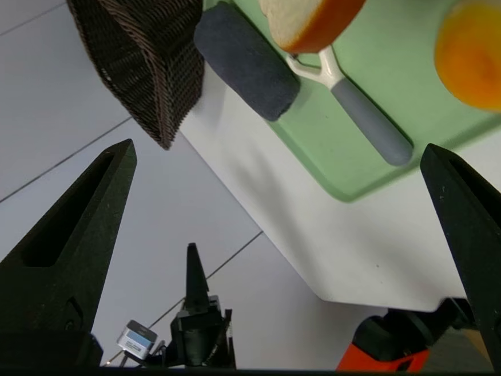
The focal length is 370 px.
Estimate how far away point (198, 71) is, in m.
0.529
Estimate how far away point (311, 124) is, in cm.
40.1
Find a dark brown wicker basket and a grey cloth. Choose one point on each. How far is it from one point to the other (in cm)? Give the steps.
Dark brown wicker basket: at (134, 2), depth ≈ 37.9 cm
Grey cloth: at (241, 56), depth ≈ 35.8 cm
Difference in the image plane ≈ 12.7 cm
Depth difference = 37.9 - 35.8 = 2.1 cm
Distance = √(difference in the image plane² + depth difference²) = √(12.7² + 2.1²) = 12.9 cm
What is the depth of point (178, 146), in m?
0.881
